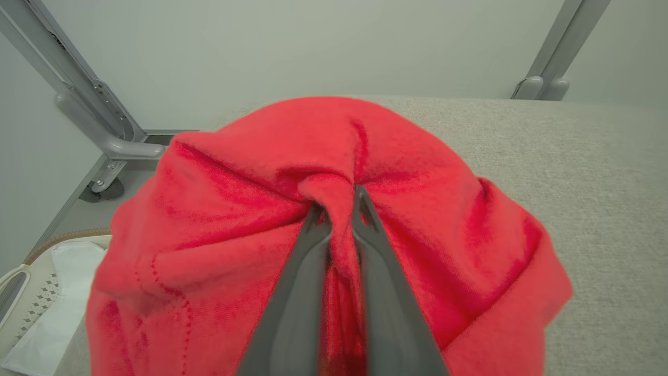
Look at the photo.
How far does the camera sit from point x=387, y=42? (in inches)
18.9 inches
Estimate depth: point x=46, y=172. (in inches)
20.4 inches
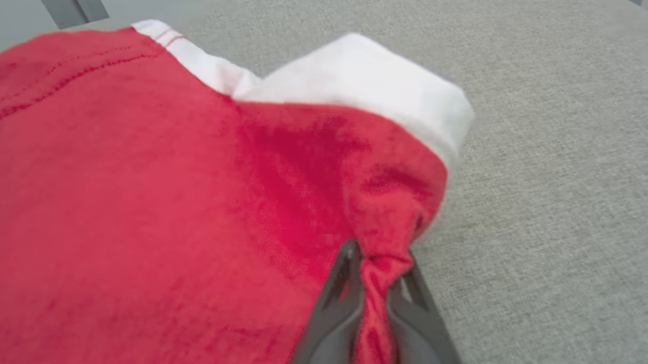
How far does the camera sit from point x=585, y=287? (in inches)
4.9 inches
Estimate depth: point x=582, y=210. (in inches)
5.7 inches
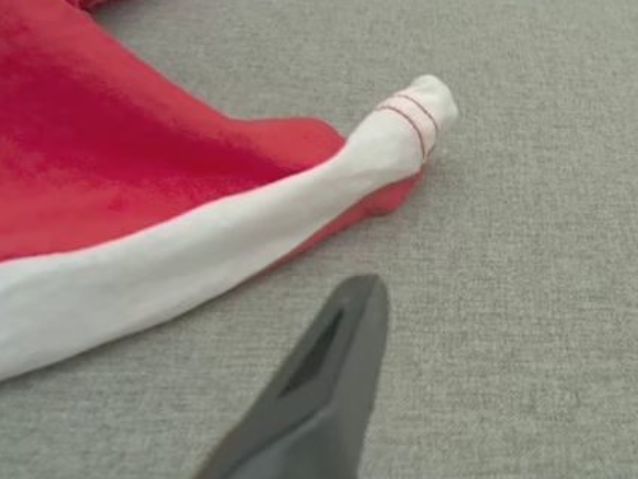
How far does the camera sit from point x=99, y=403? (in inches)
6.9 inches
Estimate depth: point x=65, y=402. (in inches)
7.0 inches
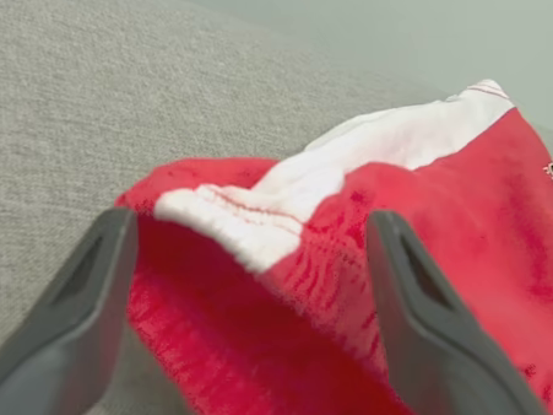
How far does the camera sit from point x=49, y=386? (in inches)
2.7 inches
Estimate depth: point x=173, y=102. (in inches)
8.3 inches
